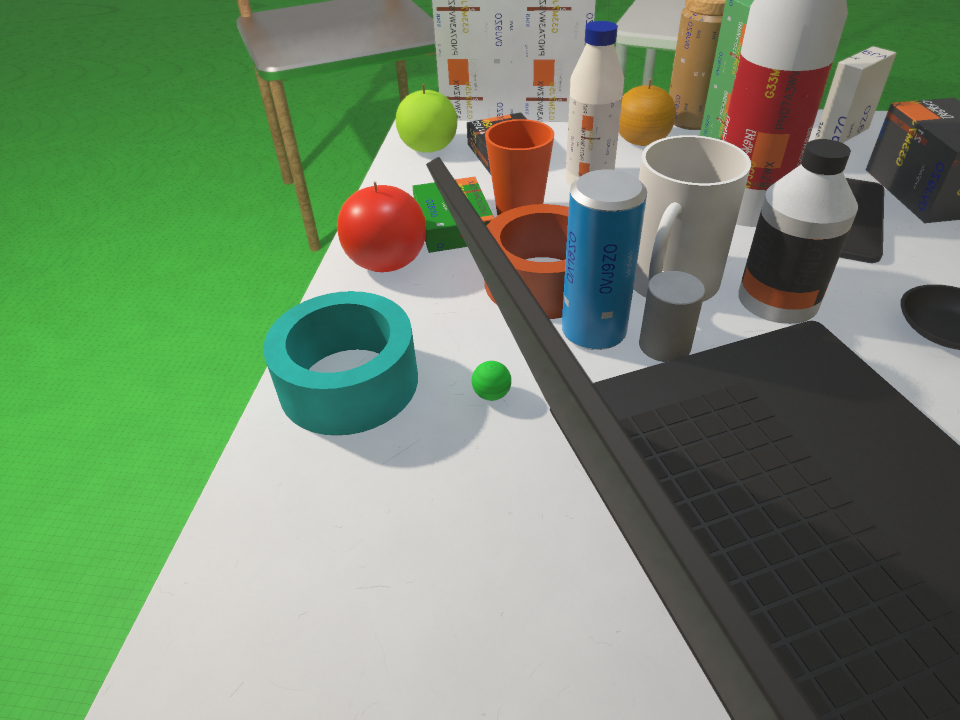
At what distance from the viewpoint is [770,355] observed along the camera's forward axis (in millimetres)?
520

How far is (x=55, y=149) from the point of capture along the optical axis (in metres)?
2.241

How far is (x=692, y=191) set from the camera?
0.513 meters

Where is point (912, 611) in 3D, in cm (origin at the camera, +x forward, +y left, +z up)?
(37.0, -23.4, -13.6)

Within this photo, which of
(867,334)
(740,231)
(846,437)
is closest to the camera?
(846,437)

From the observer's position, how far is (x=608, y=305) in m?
0.513

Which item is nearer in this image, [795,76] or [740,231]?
[795,76]

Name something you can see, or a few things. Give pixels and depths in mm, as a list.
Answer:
- ball (491, 380): 492 mm
- mug (690, 208): 522 mm

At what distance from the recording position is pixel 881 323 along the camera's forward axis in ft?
1.837

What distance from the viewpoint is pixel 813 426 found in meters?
0.468

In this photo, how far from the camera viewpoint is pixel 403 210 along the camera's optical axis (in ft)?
1.944

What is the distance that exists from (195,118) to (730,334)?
2327mm

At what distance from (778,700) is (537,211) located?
0.506 meters

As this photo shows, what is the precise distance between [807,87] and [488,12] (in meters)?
0.372

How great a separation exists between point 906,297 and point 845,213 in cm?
11.3

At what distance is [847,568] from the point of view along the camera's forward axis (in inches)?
15.33

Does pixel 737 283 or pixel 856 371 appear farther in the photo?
pixel 737 283

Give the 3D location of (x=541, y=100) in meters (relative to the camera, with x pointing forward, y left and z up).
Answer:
(0.840, -0.075, 0.318)
